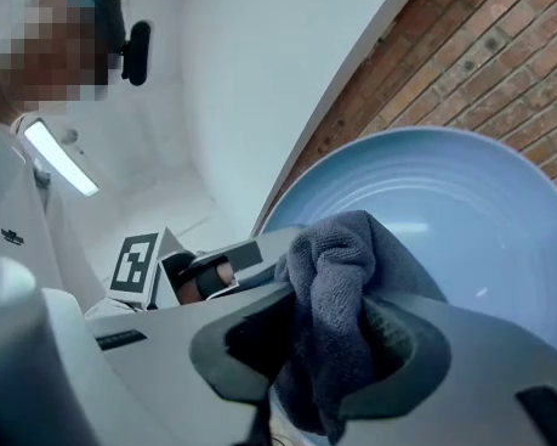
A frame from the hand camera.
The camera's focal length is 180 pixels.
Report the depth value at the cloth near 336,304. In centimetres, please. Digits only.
8.3

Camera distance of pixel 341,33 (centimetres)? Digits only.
31.0

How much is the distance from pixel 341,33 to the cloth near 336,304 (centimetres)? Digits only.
59.6

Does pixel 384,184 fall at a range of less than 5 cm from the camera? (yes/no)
No.

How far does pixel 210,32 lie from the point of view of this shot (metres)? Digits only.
0.789

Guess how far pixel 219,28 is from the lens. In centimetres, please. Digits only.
70.6

